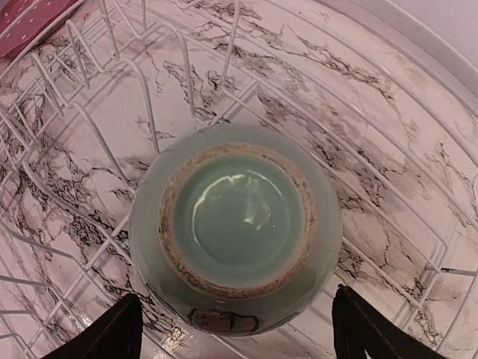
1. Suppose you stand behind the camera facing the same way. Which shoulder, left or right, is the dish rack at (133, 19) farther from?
Right
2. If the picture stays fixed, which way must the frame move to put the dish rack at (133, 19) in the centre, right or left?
Left
